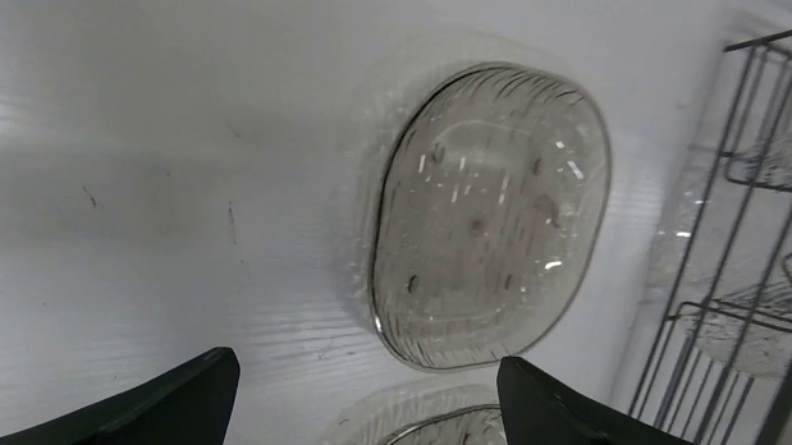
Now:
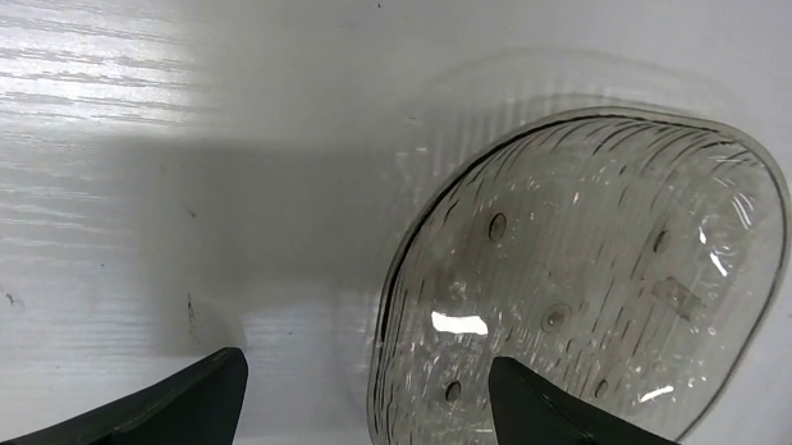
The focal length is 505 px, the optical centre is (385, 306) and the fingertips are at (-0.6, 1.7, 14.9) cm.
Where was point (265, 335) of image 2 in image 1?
[284, 237]
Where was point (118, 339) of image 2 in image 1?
[176, 236]
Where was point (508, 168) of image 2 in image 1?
[445, 110]
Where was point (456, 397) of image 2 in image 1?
[415, 288]
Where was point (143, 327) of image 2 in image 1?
[196, 227]
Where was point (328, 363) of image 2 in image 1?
[328, 259]
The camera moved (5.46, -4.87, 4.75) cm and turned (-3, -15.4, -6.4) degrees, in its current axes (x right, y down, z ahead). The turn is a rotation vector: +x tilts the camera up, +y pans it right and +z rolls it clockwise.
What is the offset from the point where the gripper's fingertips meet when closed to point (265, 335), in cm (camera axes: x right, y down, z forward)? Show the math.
Match in image 1: (284, 237)
Lens distortion: small
With the camera's turn undone = (284, 237) rotated by (3, 15.4, 6.4) degrees = (430, 208)
Shift in x = 430 - 265 = 165 px
Pixels from centre = 430 - 385 = 45 px
Depth = (focal length × move right - pixels from centre × move ahead) / shift = (505 × 5.46 - 45 × 4.75) / 165 = (2757.3 - 213.75) / 165 = 2543.55 / 165 = 15.4 cm
Right of the camera = (x - centre x) × depth / focal length = (265 - 385) × 15.4 / 505 = -3.7 cm
Down from the camera = (y - centre y) × depth / focal length = (335 - 306) × 15.4 / 505 = 0.9 cm
Offset = (right, down, depth) - fingertips = (-3.7, 0.9, 15.4) - (-0.6, 1.7, 14.9) = (-3.1, -0.8, 0.5) cm
Would closing now pinch that exact spot? maybe
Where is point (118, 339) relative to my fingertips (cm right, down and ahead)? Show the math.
Match in image 1: (176, 236)
Lens distortion: small
With the camera's turn undone = (176, 236) rotated by (3, 15.4, 6.4) degrees = (331, 200)
Shift in x = 331 - 118 = 213 px
Pixels from centre = 331 - 385 = -54 px
Depth = (focal length × move right - pixels from centre × move ahead) / shift = (505 × 5.46 - (-54) × 4.75) / 213 = (2757.3 - (-256.5)) / 213 = 3013.8 / 213 = 14.1 cm
Right of the camera = (x - centre x) × depth / focal length = (118 - 385) × 14.1 / 505 = -7.5 cm
Down from the camera = (y - centre y) × depth / focal length = (339 - 306) × 14.1 / 505 = 0.9 cm
Offset = (right, down, depth) - fingertips = (-7.5, 0.9, 14.1) - (-0.6, 1.7, 14.9) = (-6.9, -0.8, -0.8) cm
Would closing now pinch that exact spot? no
